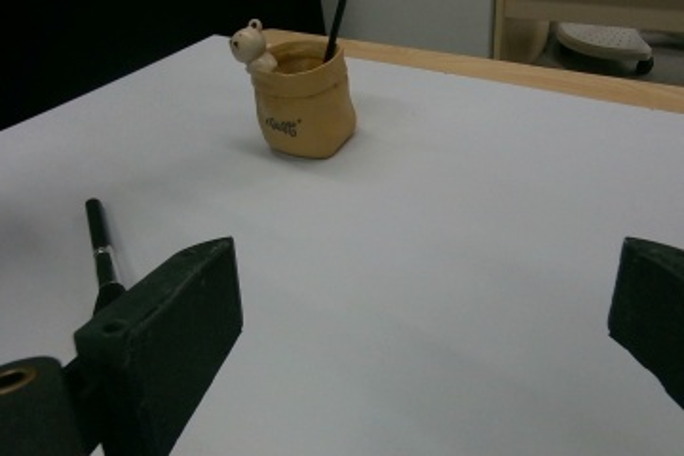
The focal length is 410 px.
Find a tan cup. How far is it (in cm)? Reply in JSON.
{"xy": [304, 109], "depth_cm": 32.2}
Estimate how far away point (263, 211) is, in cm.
31.1
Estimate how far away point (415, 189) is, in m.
0.31
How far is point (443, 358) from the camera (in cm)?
21.0
